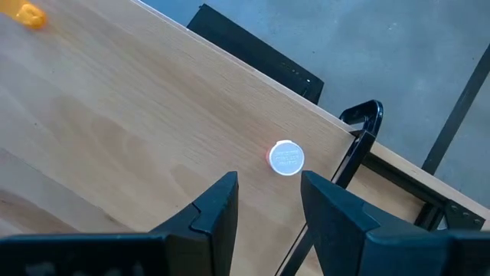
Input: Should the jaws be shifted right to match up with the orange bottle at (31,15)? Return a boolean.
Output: false
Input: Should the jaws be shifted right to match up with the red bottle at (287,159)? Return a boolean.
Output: true
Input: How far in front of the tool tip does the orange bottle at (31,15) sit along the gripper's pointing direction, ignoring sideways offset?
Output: roughly 6.8 inches
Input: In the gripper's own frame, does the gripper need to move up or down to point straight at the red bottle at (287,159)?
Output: down
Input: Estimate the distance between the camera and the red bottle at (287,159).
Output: roughly 7.4 inches
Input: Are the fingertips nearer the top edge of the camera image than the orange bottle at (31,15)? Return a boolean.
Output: false
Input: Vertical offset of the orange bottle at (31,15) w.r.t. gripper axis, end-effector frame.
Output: 3.3 inches up
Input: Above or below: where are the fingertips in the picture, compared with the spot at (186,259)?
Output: above
